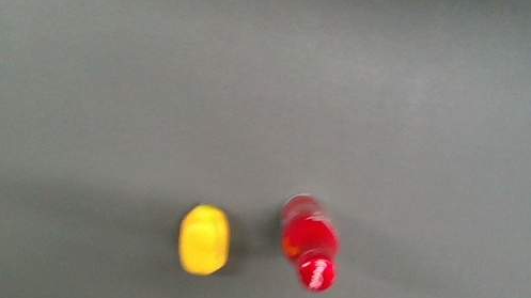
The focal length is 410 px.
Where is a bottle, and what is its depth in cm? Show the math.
Location: (309, 233)
Edges: (287, 256), (333, 228)
Span in the image = sqrt((333 - 287)^2 + (256 - 228)^2) = 54 px
Physical span ≈ 4.7 cm
Distance from the camera = focal length * physical span / span in the image = 410 * 4.7 / 54 = 35.7 cm
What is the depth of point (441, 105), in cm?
46.4
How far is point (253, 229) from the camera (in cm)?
48.6
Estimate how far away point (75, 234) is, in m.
0.484
